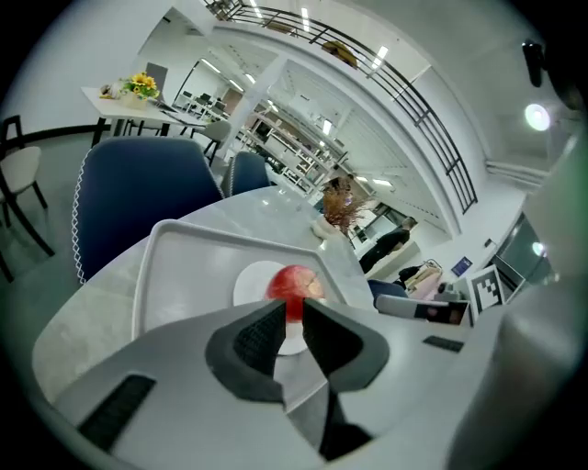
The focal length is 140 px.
3D distance between the point at (411, 171) and the point at (263, 144) ... 9.6 ft.
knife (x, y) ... Knife not visible.
distance camera to the apple ... 0.5 ft.
